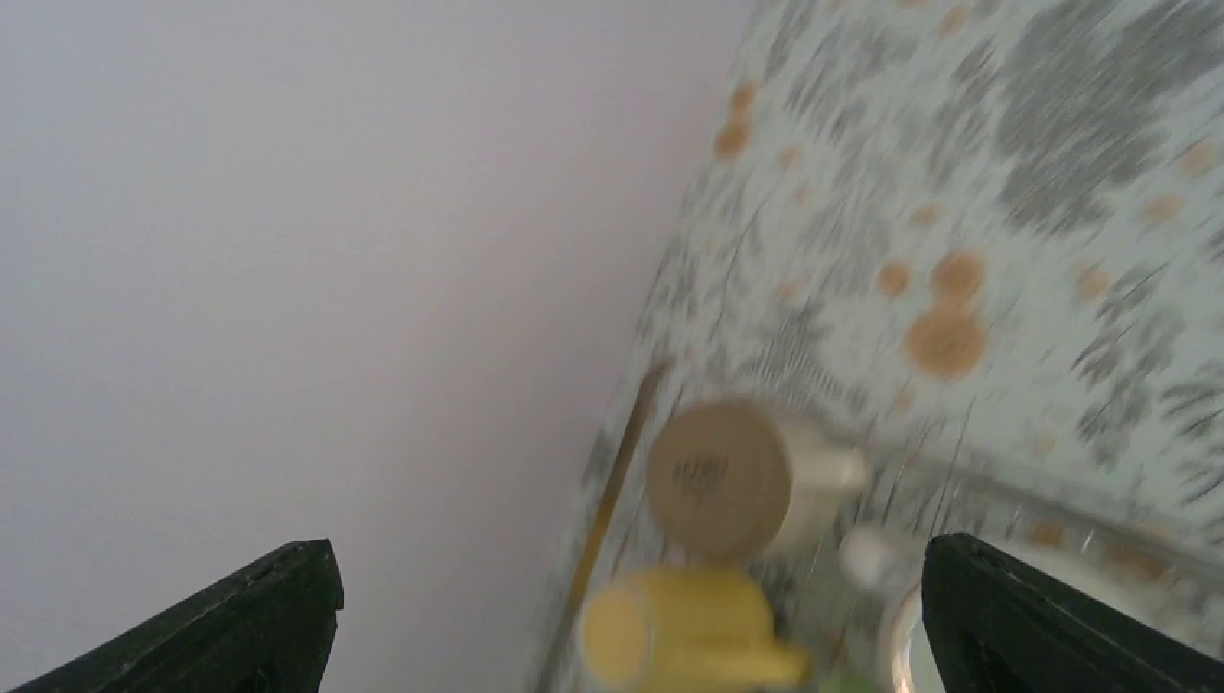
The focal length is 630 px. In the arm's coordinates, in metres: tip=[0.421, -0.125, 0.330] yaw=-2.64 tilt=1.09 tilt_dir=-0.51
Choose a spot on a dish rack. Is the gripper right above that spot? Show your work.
Dish rack: at (933, 497)
Going straight down, the gripper lands at: (1096, 601)
Offset right in the picture ≈ -0.064 m
Offset up in the picture ≈ 0.057 m
Picture right, in the arm's axes = (cos(yaw), sin(yaw)) = (cos(-2.64), sin(-2.64)) = (-0.877, -0.481)
Picture up, in the arm's axes = (-sin(yaw), cos(yaw)) = (0.481, -0.877)
Move = offset right × picture right + offset up × picture up = -0.064 × (-0.877, -0.481) + 0.057 × (0.481, -0.877) = (0.084, -0.019) m
New position = tip + move = (0.421, -0.125) + (0.084, -0.019) = (0.505, -0.144) m
Length of the move = √(0.084² + (-0.019)²) = 0.086 m
Lined up (within 0.02 m)? 0.086 ≥ 0.02, so no
